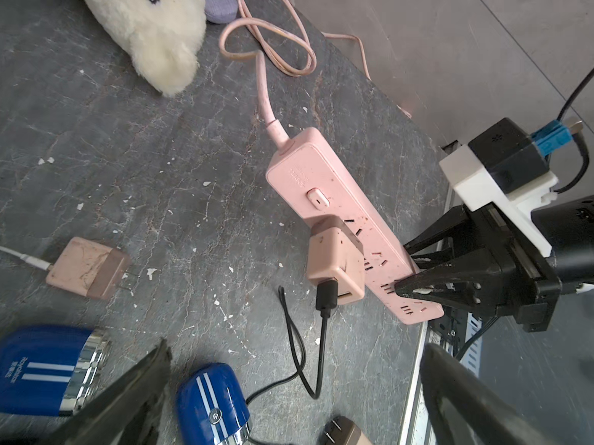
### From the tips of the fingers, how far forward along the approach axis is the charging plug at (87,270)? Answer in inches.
Roughly 4.4 inches ahead of the tips.

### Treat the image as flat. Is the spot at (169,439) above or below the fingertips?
In the image, the spot at (169,439) is below the fingertips.

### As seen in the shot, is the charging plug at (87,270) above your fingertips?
Yes.

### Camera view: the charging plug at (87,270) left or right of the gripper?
That's left.

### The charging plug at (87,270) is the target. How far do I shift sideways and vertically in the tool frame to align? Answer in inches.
The gripper should go 6.9 inches to the left and 1.8 inches down.

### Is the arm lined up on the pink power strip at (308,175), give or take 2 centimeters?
no

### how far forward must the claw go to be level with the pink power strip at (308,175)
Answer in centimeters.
About 10.0 centimeters along the axis.

